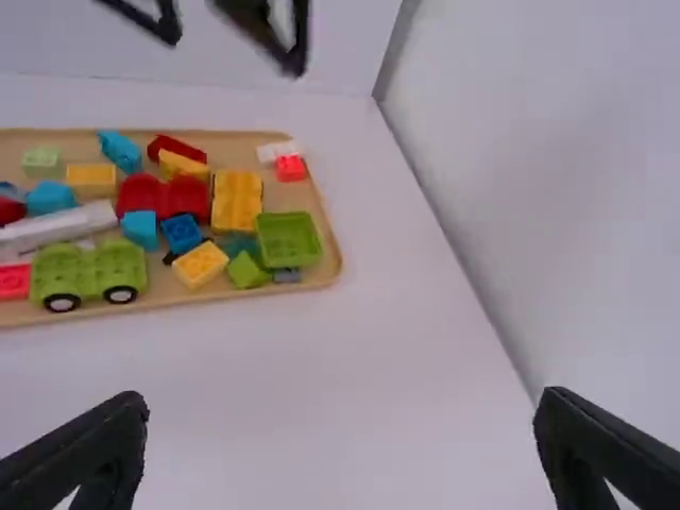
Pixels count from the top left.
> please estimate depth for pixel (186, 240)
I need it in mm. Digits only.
433
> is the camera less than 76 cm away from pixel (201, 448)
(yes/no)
yes
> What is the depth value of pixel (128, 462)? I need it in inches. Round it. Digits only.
3
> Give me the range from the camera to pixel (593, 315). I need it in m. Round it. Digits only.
0.41
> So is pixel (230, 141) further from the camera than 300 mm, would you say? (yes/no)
yes
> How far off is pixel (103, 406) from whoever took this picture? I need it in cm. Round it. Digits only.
8
